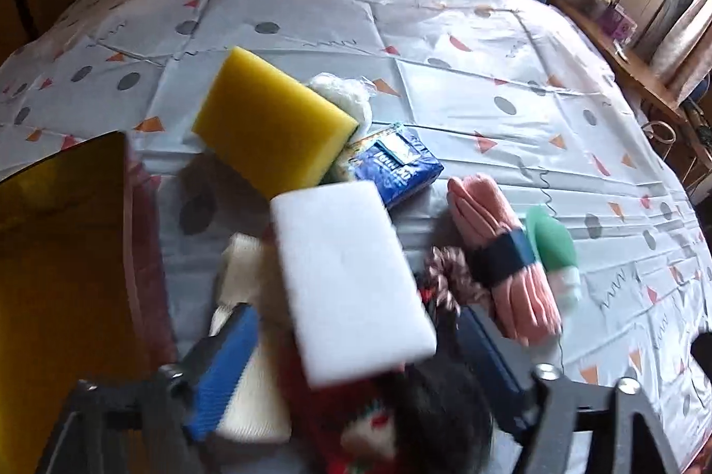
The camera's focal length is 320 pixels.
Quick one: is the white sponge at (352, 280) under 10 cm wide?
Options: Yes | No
Yes
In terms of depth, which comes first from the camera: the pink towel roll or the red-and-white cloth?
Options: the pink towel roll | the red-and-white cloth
the red-and-white cloth
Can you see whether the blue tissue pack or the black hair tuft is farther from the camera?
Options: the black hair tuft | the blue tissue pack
the blue tissue pack
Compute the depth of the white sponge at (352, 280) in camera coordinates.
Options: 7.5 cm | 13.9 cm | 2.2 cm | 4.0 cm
13.9 cm
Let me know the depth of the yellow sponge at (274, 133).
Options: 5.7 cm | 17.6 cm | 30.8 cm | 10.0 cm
17.6 cm
